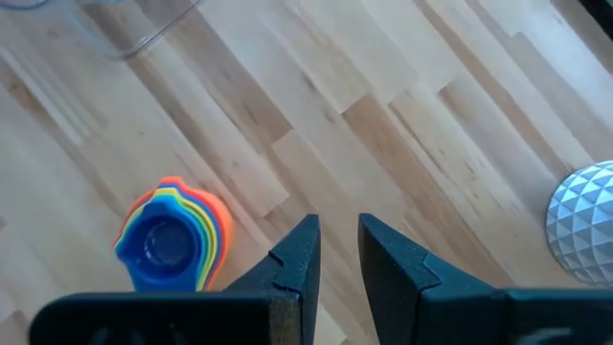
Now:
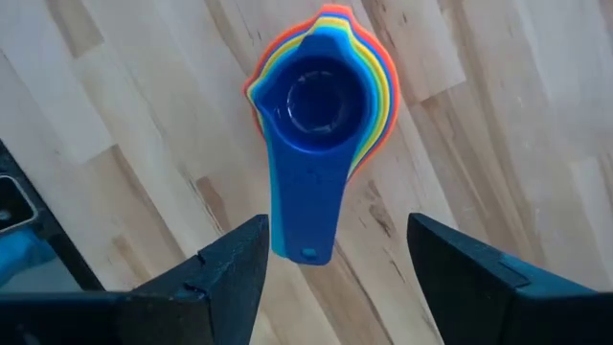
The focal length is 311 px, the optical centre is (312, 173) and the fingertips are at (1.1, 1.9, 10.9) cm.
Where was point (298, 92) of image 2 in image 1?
[154, 238]
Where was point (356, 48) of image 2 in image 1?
[184, 205]
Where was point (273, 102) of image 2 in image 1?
[132, 253]
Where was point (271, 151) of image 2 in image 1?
[135, 286]
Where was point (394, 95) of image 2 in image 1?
[220, 228]
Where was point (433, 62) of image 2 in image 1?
[264, 188]
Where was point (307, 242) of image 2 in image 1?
out of view
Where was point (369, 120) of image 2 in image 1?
[200, 251]
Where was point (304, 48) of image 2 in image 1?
[145, 213]
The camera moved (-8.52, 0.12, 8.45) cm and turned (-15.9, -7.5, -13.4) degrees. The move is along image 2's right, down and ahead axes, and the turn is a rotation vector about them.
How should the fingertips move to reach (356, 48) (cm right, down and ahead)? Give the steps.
In image 1: (184, 205)
Lens distortion: small
Corrected for the turn = (184, 205) rotated by (15.9, 7.5, 13.4) degrees = (233, 94)
Shift in x = 233 - 356 = -123 px
Pixels from centre = 233 - 312 = -79 px
Depth = (focal length * move right - pixels from centre * move ahead) / shift = (311 * (-8.52) - (-79) * 8.45) / (-123) = (-2649.72 - (-667.55)) / (-123) = -1982.17 / (-123) = 16.1 cm
Right of the camera = (x - centre x) * depth / focal length = (356 - 312) * 16.1 / 311 = 2.3 cm
Down from the camera = (y - centre y) * depth / focal length = (48 - 173) * 16.1 / 311 = -6.5 cm
From the fingertips = (right, down, depth) - fingertips = (2.3, -6.5, 16.1) - (1.1, 1.9, 10.9) = (1.2, -8.4, 5.2) cm
Would the fingertips close on that exact spot? no
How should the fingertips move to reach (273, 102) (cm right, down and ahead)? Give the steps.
In image 1: (132, 253)
Lens distortion: small
Corrected for the turn = (132, 253) rotated by (15.9, 7.5, 13.4) degrees = (182, 128)
Shift in x = 182 - 273 = -91 px
Pixels from centre = 182 - 312 = -130 px
Depth = (focal length * move right - pixels from centre * move ahead) / shift = (311 * (-8.52) - (-130) * 8.45) / (-91) = (-2649.72 - (-1098.5)) / (-91) = -1551.22 / (-91) = 17.0 cm
Right of the camera = (x - centre x) * depth / focal length = (273 - 312) * 17.0 / 311 = -2.1 cm
Down from the camera = (y - centre y) * depth / focal length = (102 - 173) * 17.0 / 311 = -3.9 cm
From the fingertips = (right, down, depth) - fingertips = (-2.1, -3.9, 17.0) - (1.1, 1.9, 10.9) = (-3.2, -5.8, 6.1) cm
Would the fingertips close on that exact spot? no
